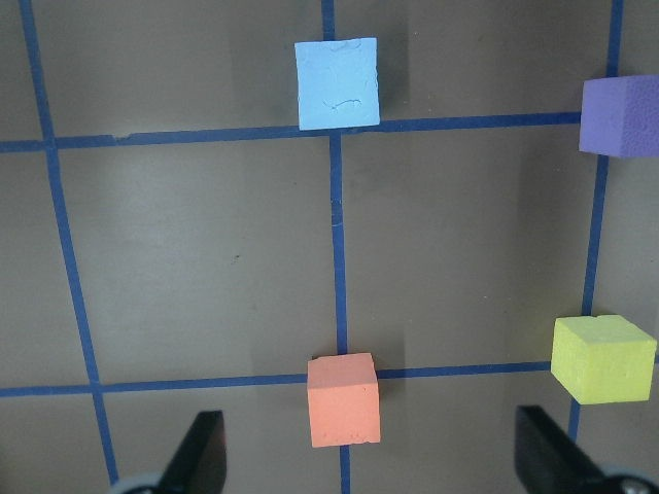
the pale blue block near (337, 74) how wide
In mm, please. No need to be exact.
56 mm
